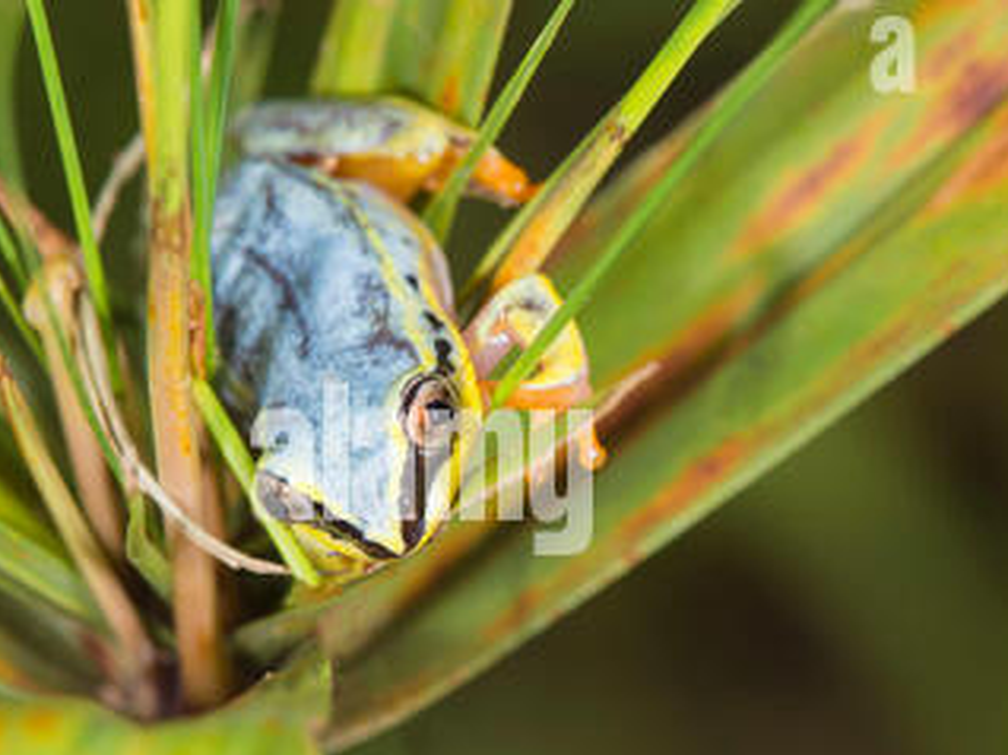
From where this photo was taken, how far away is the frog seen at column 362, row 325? 4.1 inches or so.
